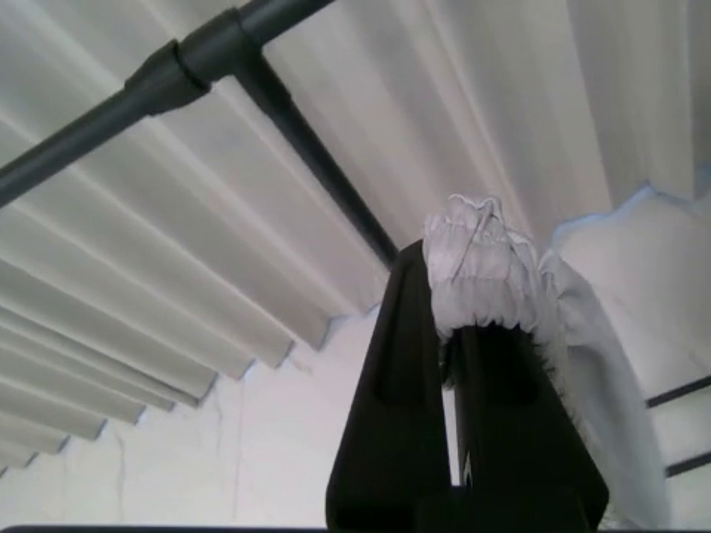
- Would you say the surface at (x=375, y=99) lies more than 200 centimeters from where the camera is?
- no
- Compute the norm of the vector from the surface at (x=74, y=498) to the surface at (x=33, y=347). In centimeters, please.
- approx. 73.0 centimeters
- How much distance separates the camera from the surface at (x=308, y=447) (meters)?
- approx. 1.462 meters
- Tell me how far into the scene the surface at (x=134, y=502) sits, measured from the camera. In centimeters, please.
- approx. 169.2 centimeters
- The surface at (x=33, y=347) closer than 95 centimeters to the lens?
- no
